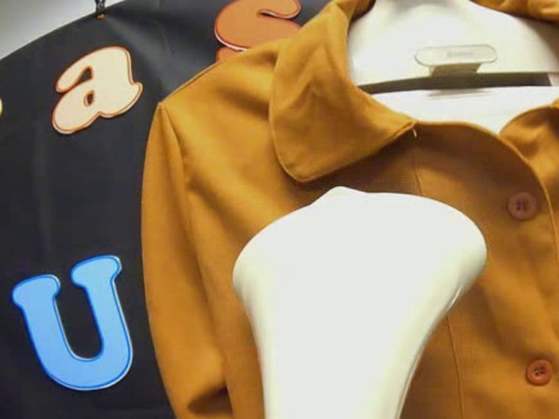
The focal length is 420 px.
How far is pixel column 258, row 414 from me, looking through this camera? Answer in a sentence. The estimated depth of pixel column 258, row 414 from the camera is 21.5 cm.
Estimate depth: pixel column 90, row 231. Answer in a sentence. From the lens, pixel column 90, row 231 is about 85.2 cm away.
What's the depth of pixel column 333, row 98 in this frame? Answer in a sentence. The image puts pixel column 333, row 98 at a depth of 20.4 cm.
